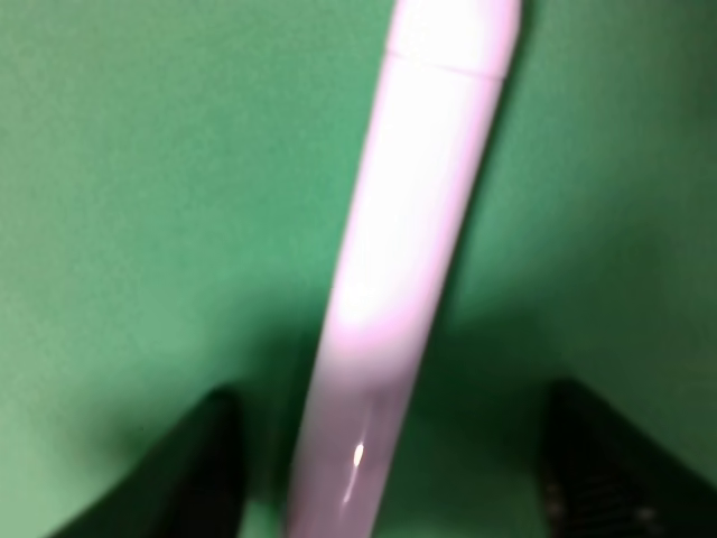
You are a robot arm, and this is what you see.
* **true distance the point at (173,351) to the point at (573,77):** 78 mm
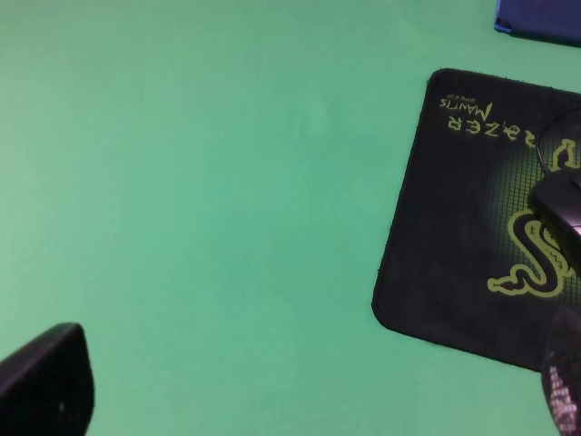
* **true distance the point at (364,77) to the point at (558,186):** 181 mm
